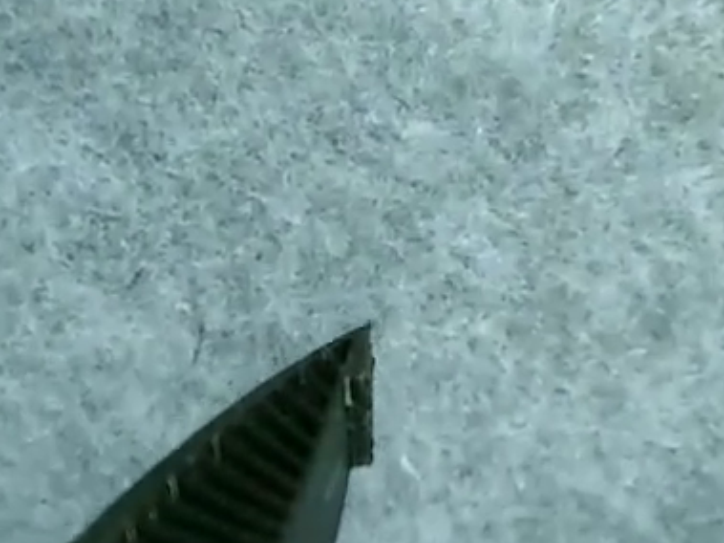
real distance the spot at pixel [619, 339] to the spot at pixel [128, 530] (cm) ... 7.0
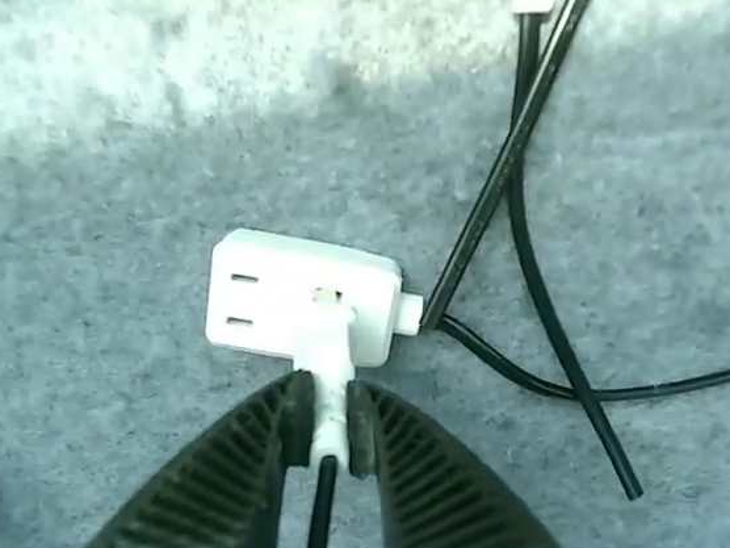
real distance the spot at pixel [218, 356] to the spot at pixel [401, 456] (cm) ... 9.2
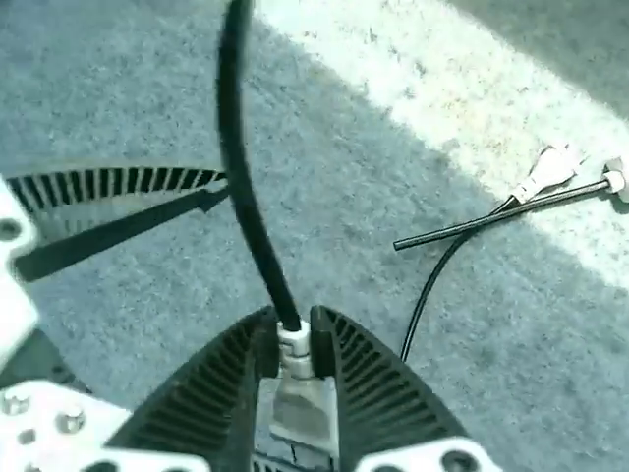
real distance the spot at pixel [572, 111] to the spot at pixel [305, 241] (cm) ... 17.8
